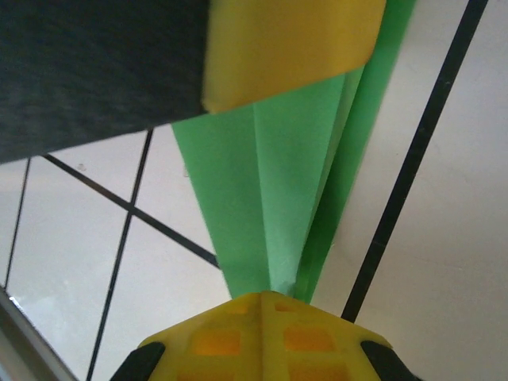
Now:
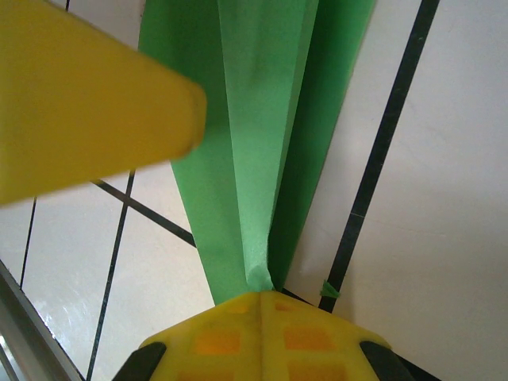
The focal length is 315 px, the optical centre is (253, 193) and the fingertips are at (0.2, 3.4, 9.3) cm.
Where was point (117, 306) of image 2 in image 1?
[120, 315]
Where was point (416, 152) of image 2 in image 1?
[438, 190]
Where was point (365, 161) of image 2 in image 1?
[388, 193]
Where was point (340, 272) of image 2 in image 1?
[360, 297]
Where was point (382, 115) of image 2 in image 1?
[407, 152]
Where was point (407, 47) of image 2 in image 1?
[433, 90]
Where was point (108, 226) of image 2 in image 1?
[108, 234]
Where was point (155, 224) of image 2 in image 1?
[164, 236]
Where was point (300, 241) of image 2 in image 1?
[324, 266]
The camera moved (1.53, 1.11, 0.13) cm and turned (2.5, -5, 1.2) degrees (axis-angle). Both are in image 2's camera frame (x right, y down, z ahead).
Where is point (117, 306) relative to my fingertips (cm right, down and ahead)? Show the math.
In image 1: (120, 315)
Lens distortion: small
With the camera's turn undone = (120, 315) rotated by (-2.5, 5, -1.2) degrees = (152, 329)
Disparity in x = 152 - 117 = 35 px
Pixels from centre = 152 - 253 = -101 px
Depth = (focal length * move right - pixels from centre * move ahead) / disparity = (315 * 1.53 - (-101) * 0.13) / 35 = (481.95 - (-13.13)) / 35 = 495.08 / 35 = 14.1 cm
Right of the camera = (x - centre x) * depth / focal length = (117 - 253) * 14.1 / 315 = -6.1 cm
Down from the camera = (y - centre y) * depth / focal length = (306 - 193) * 14.1 / 315 = 5.1 cm
Offset = (right, down, depth) - fingertips = (-6.1, 5.1, 14.1) - (0.2, 3.4, 9.3) = (-6.3, 1.7, 4.8) cm
Would closing now pinch that exact spot? no
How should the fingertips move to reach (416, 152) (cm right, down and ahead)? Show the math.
In image 1: (438, 190)
Lens distortion: small
With the camera's turn undone = (438, 190) rotated by (-2.5, 5, -1.2) degrees = (477, 200)
Disparity in x = 477 - 416 = 61 px
Pixels from centre = 477 - 253 = 224 px
Depth = (focal length * move right - pixels from centre * move ahead) / disparity = (315 * 1.53 - 224 * 0.13) / 61 = (481.95 - 29.12) / 61 = 452.83 / 61 = 7.4 cm
Right of the camera = (x - centre x) * depth / focal length = (416 - 253) * 7.4 / 315 = 3.8 cm
Down from the camera = (y - centre y) * depth / focal length = (152 - 193) * 7.4 / 315 = -1.0 cm
Offset = (right, down, depth) - fingertips = (3.8, -1.0, 7.4) - (0.2, 3.4, 9.3) = (3.6, -4.4, -1.9) cm
Would closing now pinch that exact spot? no
